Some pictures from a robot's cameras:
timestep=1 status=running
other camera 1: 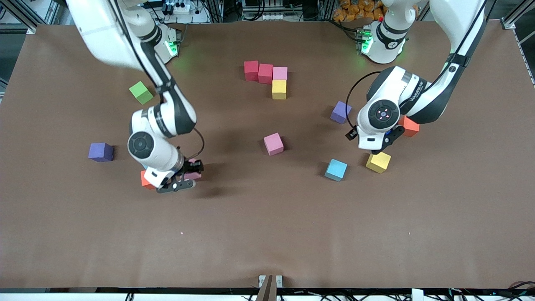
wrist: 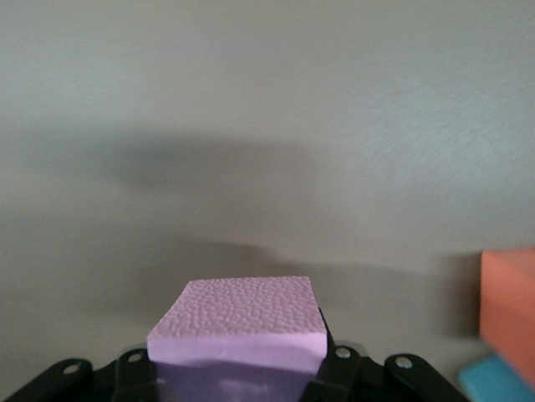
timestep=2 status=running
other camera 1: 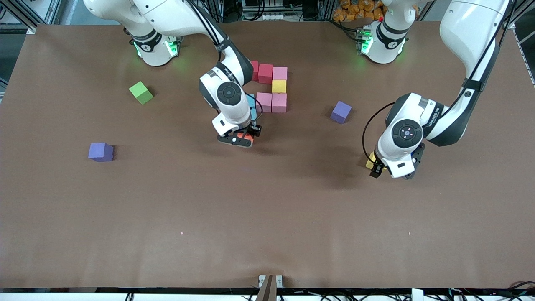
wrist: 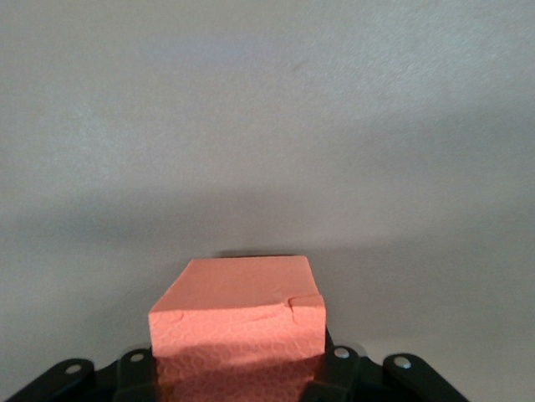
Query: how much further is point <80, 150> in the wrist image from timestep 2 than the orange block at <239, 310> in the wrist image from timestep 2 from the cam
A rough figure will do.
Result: 0.07 m
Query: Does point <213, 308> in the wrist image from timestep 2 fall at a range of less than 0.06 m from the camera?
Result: no
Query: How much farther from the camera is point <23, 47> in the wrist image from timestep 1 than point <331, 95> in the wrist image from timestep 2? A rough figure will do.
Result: 0.04 m
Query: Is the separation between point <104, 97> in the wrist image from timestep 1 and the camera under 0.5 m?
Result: yes
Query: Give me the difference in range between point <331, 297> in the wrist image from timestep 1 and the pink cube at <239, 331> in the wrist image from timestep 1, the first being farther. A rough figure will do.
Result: 0.11 m
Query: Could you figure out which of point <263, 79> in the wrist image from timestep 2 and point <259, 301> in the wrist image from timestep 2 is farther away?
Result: point <263, 79> in the wrist image from timestep 2
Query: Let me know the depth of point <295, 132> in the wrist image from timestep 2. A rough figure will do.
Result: 0.17 m
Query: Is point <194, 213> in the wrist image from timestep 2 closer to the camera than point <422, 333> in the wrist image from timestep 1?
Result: yes
